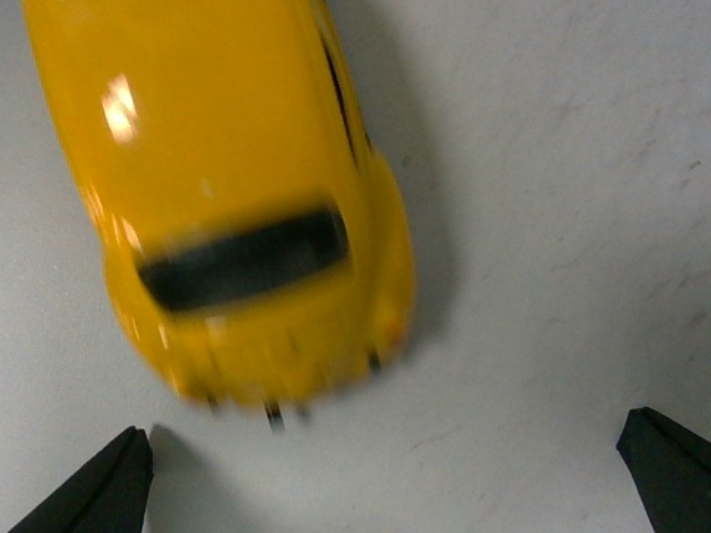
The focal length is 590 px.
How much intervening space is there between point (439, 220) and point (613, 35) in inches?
1.73

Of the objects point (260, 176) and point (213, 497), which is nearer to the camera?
point (260, 176)

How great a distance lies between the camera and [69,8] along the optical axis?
74 millimetres

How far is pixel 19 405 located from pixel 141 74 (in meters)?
0.063

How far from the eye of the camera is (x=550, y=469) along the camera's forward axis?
10.4 cm

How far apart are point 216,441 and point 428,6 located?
83 millimetres

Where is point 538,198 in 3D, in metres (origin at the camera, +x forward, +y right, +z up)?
(0.104, 0.031, 0.012)

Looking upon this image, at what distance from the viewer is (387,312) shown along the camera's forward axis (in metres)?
0.087

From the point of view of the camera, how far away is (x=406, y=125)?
0.333 ft

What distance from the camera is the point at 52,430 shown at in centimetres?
9.8

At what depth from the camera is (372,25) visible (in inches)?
3.99

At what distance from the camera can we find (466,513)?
10.4 cm

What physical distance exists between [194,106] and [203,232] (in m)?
0.016

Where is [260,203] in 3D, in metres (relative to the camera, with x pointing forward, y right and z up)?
(0.075, -0.012, 0.008)

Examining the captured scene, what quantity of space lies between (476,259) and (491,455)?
1.38 inches

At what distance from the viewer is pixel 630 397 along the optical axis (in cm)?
10.5

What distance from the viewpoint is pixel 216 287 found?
76 mm

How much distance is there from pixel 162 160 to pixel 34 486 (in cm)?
6.6

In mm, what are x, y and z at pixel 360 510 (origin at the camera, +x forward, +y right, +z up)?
(102, 1, -44)

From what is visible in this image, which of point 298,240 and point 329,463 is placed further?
point 329,463

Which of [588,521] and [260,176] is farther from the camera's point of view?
[588,521]
